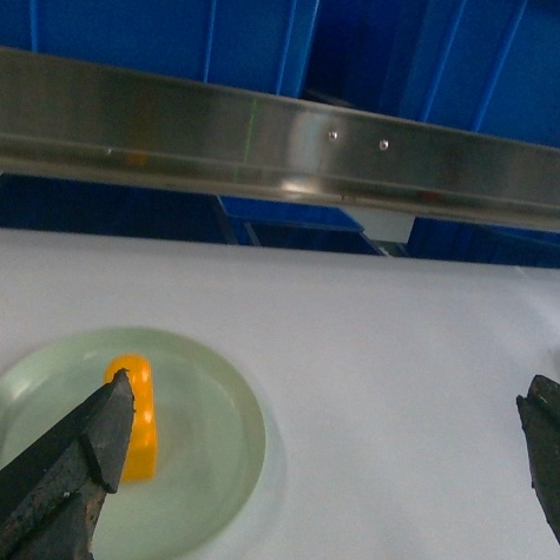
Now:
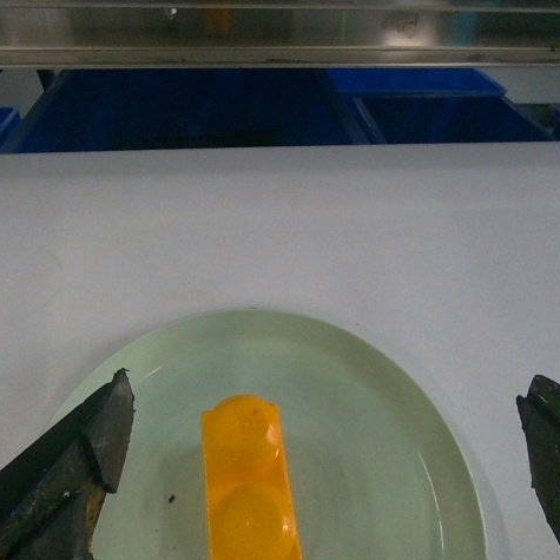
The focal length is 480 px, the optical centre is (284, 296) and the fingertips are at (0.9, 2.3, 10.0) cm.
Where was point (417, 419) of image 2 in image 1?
[240, 394]
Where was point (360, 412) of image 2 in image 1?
[204, 390]
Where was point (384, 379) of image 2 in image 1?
[223, 372]
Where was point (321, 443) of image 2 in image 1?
[176, 406]
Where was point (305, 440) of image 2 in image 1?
[167, 404]
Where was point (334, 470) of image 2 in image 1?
[183, 420]
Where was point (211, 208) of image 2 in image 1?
[118, 272]
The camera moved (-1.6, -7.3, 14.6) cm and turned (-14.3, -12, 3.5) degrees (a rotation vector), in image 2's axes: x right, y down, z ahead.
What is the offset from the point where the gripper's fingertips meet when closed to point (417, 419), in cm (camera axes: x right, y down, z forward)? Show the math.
In image 1: (240, 394)
Lens distortion: small
Corrected for the turn = (240, 394) rotated by (14.3, 12, -3.5) degrees = (344, 272)
Parallax in y = 272 − 419 = -147 px
Pixels from centre = 272 − 296 = -24 px
Depth = (focal length × move down − pixels from centre × move ahead) ÷ parallax = (480 × (-7.3) − (-24) × 14.6) ÷ (-147) = (-3504 − (-350.4)) ÷ (-147) = -3153.6 ÷ (-147) = 21.5 cm
Right of the camera = (x − centre x) × depth ÷ focal length = (417 − 284) × 21.5 ÷ 480 = 6.0 cm
Down from the camera = (y − centre y) × depth ÷ focal length = (419 − 296) × 21.5 ÷ 480 = 5.5 cm
From the fingertips = (right, down, depth) − fingertips = (6.0, 5.5, 21.5) − (0.9, 2.3, 10.0) = (5.1, 3.2, 11.5) cm
Would the fingertips close on that exact spot? no
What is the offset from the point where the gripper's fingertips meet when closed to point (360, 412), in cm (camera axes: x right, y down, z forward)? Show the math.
In image 1: (204, 390)
Lens distortion: small
Corrected for the turn = (204, 390) rotated by (14.3, 12, -3.5) degrees = (308, 270)
Parallax in y = 270 − 412 = -142 px
Pixels from centre = 270 − 296 = -26 px
Depth = (focal length × move down − pixels from centre × move ahead) ÷ parallax = (480 × (-7.3) − (-26) × 14.6) ÷ (-142) = (-3504 − (-379.6)) ÷ (-142) = -3124.4 ÷ (-142) = 22.0 cm
Right of the camera = (x − centre x) × depth ÷ focal length = (360 − 284) × 22.0 ÷ 480 = 3.5 cm
Down from the camera = (y − centre y) × depth ÷ focal length = (412 − 296) × 22.0 ÷ 480 = 5.3 cm
From the fingertips = (right, down, depth) − fingertips = (3.5, 5.3, 22.0) − (0.9, 2.3, 10.0) = (2.6, 3.0, 12.0) cm
Would the fingertips close on that exact spot? no
